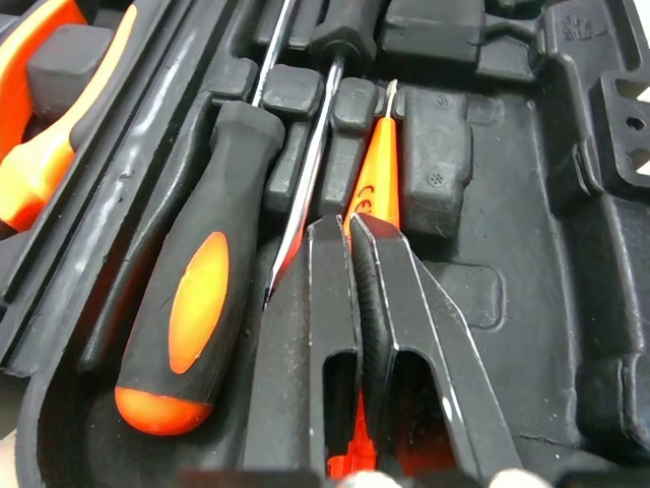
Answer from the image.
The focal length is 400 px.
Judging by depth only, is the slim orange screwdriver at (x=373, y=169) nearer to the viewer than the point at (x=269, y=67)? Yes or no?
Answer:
Yes.
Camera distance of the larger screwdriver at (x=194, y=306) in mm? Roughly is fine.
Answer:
It's roughly 90 mm from the lens.
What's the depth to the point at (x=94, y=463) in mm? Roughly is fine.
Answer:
Maybe 91 mm.
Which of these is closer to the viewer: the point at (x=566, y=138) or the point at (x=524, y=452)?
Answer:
Pretty sure it's the point at (x=524, y=452).
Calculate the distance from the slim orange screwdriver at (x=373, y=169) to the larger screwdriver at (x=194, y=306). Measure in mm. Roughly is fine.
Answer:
~61 mm
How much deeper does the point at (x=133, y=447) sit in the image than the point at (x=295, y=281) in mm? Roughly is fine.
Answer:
The gap is 24 mm.
